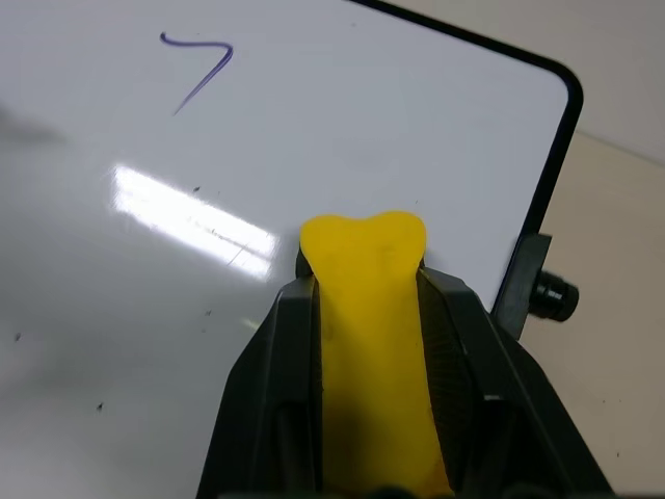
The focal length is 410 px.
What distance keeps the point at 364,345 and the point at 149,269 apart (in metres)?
0.080

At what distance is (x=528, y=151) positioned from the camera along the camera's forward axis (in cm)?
14.8

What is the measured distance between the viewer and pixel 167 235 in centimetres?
13.9

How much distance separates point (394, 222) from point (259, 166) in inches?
2.47

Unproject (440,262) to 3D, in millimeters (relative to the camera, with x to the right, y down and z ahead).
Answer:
(37, 4, 136)

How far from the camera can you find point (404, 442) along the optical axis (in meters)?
0.088

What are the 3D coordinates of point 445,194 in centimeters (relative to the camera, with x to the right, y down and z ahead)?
(4.2, -1.9, 14.5)

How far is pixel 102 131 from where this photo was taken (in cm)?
15.0

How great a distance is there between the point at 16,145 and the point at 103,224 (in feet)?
0.154

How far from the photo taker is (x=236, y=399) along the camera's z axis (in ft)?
0.209

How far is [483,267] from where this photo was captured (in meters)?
0.136

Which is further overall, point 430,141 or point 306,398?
point 430,141

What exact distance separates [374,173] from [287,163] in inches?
1.26

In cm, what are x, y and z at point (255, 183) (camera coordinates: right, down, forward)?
(-2.6, -2.4, 14.7)

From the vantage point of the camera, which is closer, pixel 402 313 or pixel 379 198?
pixel 402 313

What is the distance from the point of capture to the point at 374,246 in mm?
106

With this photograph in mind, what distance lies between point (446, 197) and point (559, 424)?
9.6 cm

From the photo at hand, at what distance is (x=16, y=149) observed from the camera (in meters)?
0.147

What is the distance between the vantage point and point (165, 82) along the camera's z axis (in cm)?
15.8

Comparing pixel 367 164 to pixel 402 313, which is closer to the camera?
pixel 402 313

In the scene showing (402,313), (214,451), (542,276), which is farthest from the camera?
(542,276)

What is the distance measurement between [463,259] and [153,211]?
0.108 meters

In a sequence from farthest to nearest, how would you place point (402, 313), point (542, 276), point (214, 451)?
point (542, 276) → point (402, 313) → point (214, 451)
